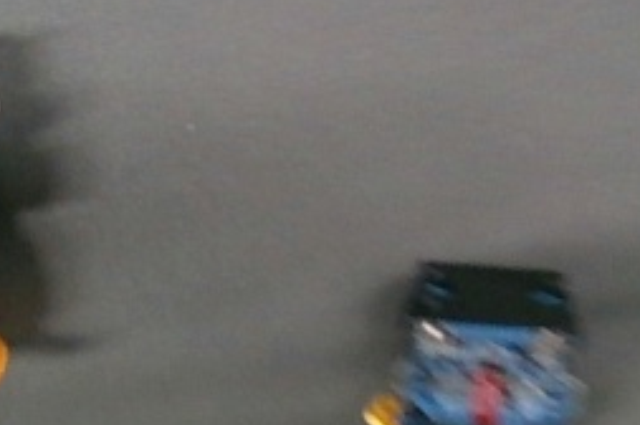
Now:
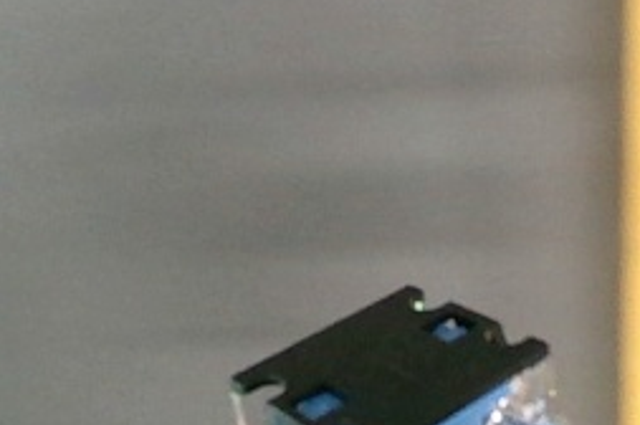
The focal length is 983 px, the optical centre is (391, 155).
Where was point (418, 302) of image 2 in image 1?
moved
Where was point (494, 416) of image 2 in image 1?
moved
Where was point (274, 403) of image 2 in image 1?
moved
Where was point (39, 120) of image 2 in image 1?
out of view
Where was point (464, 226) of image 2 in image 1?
out of view
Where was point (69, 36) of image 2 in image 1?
out of view
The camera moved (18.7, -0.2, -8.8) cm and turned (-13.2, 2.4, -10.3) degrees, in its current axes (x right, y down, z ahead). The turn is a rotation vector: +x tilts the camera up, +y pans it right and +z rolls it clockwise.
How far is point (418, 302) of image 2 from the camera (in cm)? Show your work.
Match in image 1: it moved, so can't triangulate
Depth ≈ 14.5 cm
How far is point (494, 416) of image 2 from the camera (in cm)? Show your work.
Match in image 1: it moved, so can't triangulate
Depth ≈ 12.3 cm
